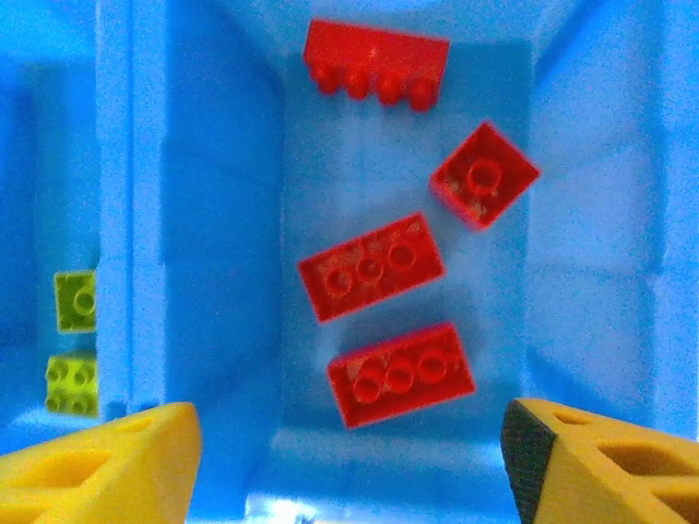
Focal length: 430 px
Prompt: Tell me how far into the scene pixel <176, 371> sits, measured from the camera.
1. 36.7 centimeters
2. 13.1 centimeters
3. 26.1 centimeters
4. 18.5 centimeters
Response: 2.

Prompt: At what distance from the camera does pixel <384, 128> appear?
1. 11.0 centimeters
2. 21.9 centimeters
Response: 2.

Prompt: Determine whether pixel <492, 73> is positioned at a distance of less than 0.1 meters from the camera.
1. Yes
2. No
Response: 2.

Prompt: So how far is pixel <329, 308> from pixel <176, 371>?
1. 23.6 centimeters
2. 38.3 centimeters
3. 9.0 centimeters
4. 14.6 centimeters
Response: 3.

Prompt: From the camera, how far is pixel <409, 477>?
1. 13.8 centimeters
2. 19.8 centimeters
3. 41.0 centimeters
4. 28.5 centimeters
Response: 2.

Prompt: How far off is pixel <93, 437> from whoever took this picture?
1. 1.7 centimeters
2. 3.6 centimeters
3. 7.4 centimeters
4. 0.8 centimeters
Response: 3.

